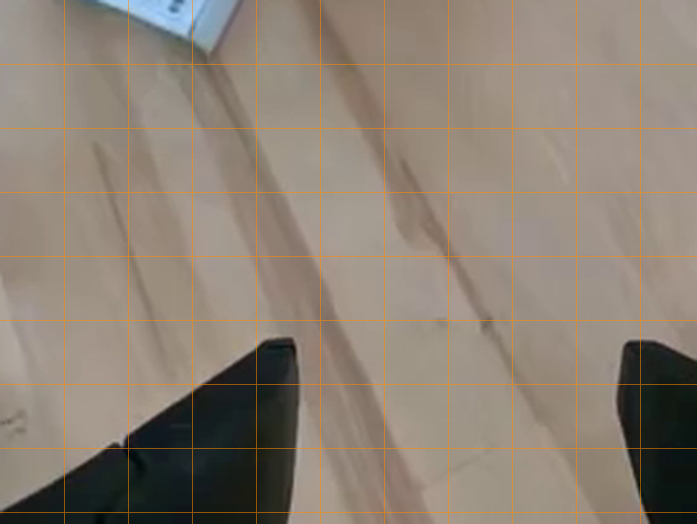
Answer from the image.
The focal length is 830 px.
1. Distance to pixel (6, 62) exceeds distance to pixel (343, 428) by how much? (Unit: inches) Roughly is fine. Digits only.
5
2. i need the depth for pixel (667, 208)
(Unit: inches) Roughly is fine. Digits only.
10
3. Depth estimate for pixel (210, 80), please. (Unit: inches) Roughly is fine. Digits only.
13
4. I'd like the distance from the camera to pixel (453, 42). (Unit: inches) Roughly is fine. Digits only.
11
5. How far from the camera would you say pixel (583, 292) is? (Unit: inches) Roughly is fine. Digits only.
10
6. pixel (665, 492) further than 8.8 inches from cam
no
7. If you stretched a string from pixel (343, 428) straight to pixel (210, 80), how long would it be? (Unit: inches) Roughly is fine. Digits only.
6
